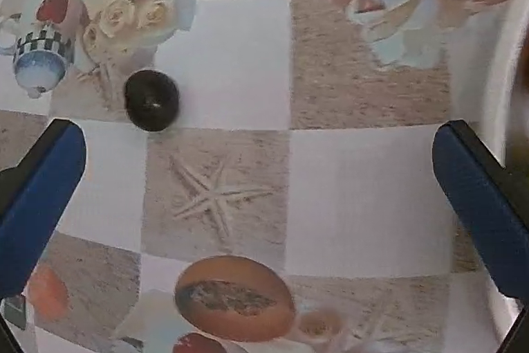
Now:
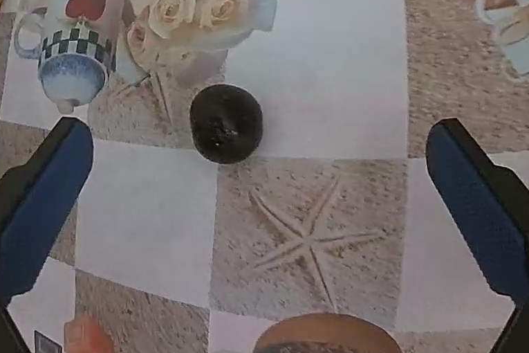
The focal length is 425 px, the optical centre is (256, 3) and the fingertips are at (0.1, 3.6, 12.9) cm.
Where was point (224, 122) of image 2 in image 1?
[147, 95]
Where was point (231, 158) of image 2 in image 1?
[156, 127]
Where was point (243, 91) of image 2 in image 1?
[164, 75]
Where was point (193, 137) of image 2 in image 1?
[129, 112]
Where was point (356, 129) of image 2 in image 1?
[250, 106]
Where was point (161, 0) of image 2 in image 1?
[109, 7]
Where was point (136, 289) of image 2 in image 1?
[84, 239]
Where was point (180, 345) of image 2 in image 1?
[118, 287]
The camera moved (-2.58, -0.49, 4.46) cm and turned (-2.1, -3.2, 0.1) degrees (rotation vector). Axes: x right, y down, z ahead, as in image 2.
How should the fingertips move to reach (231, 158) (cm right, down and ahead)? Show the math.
In image 1: (156, 127)
Lens distortion: too large to triangulate
Depth by eye ≈ 13.3 cm
Right of the camera ≈ -0.8 cm
Down from the camera ≈ 5.1 cm
From the fingertips = (right, down, depth) − fingertips = (-0.8, 5.1, 13.3) − (0.1, 3.6, 12.9) = (-0.9, 1.5, 0.4) cm
Would closing now pinch that exact spot? maybe
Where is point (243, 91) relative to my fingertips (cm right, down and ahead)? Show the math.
In image 1: (164, 75)
Lens distortion: small
Without the rotation = (164, 75) rotated by (2.1, 3.2, -0.1) degrees = (189, 59)
Shift in x = 189 − 243 = -54 px
Pixels from centre = 189 − 256 = -67 px
Depth = (focal length × move right − pixels from centre × move ahead) ÷ shift = (425 × (-2.58) − (-67) × 4.46) ÷ (-54) = (-1096.5 − (-298.82)) ÷ (-54) = -797.68 ÷ (-54) = 14.8 cm
Right of the camera = (x − centre x) × depth ÷ focal length = (243 − 256) × 14.8 ÷ 425 = -0.5 cm
Down from the camera = (y − centre y) × depth ÷ focal length = (91 − 3) × 14.8 ÷ 425 = 3.1 cm
From the fingertips = (right, down, depth) − fingertips = (-0.5, 3.1, 14.8) − (0.1, 3.6, 12.9) = (-0.6, -0.5, 1.9) cm
Would closing now pinch that exact spot? no
